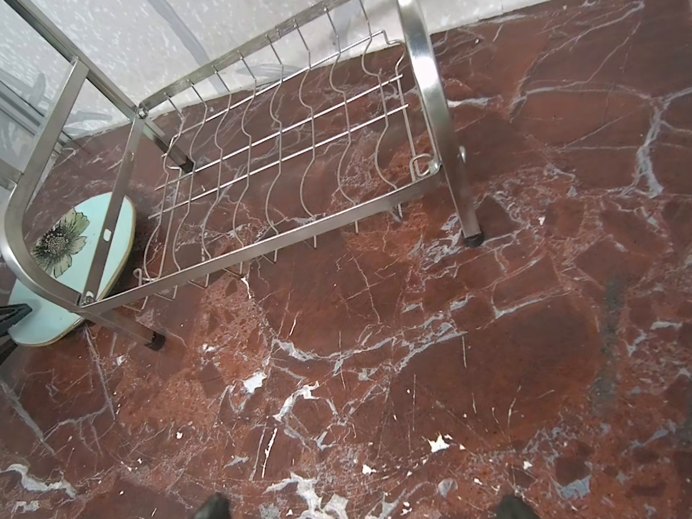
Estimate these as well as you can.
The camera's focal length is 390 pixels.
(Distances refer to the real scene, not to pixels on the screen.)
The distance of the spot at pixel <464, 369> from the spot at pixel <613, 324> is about 9 centimeters.
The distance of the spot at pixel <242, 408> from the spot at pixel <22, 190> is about 23 centimeters.
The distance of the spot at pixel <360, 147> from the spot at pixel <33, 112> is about 68 centimeters.
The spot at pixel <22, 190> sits 32 centimeters from the camera.
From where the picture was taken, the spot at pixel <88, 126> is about 74 centimeters away.
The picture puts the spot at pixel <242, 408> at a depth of 32 centimeters.
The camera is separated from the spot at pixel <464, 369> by 26 centimeters.
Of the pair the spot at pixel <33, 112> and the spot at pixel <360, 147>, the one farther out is the spot at pixel <33, 112>.
